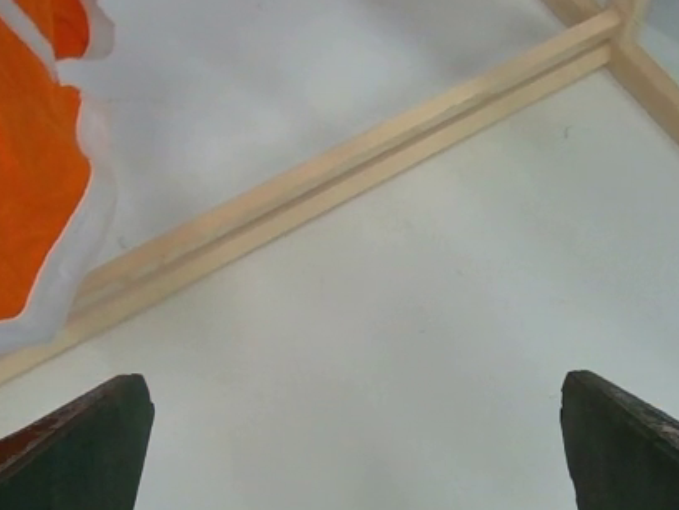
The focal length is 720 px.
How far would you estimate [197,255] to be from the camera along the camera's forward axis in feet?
1.45

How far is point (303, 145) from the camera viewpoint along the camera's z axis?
48.6cm

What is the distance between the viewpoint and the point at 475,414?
0.39 m

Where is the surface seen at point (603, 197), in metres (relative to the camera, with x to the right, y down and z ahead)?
(0.164, -0.035, 0.443)

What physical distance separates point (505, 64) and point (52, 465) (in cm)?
40.8

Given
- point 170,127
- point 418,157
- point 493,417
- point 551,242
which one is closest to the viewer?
point 493,417

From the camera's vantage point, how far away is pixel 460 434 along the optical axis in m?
0.39

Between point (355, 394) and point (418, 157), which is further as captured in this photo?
point (418, 157)

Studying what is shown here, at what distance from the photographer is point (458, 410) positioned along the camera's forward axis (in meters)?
0.39

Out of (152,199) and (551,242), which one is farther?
(152,199)

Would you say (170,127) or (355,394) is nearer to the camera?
(355,394)

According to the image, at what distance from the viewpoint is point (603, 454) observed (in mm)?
119

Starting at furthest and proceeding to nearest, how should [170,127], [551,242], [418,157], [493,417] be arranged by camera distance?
1. [170,127]
2. [418,157]
3. [551,242]
4. [493,417]

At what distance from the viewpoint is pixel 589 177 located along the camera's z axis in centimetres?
45.0

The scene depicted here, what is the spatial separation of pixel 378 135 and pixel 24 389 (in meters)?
0.26

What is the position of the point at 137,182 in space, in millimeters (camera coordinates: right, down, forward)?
(-135, -48, 489)

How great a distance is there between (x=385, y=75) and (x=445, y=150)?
0.08 meters

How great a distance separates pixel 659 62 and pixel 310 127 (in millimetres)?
240

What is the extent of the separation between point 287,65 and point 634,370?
0.31 metres

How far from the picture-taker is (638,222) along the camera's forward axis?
43.2 centimetres

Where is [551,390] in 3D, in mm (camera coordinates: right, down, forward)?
(118, 75, 392)

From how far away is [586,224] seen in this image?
436 mm

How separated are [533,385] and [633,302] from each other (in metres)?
0.08
